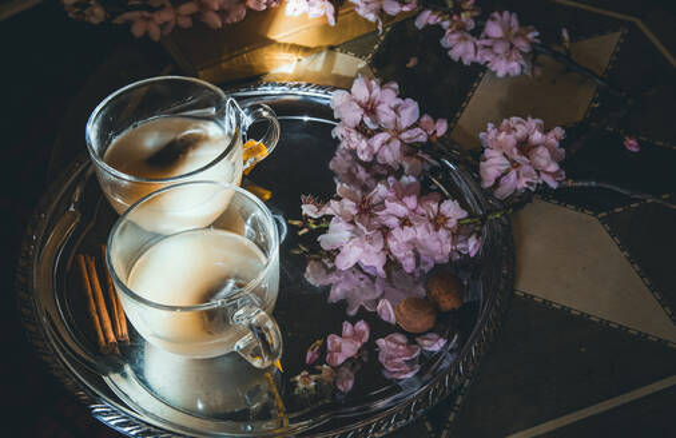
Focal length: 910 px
1. How long is the clear glass mug at (170, 136) in actual size (cm)? Format: JSON
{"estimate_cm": 10.9}
2. Planning a pinch grasp on the brown nut at (416, 314): how wide is it (cm)? Format: JSON
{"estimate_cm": 2.3}
3. Depth estimate for the pink cherry blossom at (520, 156), please. In cm, please. Format: JSON
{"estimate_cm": 52.4}
4. To pick up the pink cherry blossom at (520, 156), how wide is it across (cm)? Format: JSON
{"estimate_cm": 4.8}
5. For this image, determine the depth of the brown nut at (416, 314). In cm, please. Format: JSON
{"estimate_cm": 49.8}
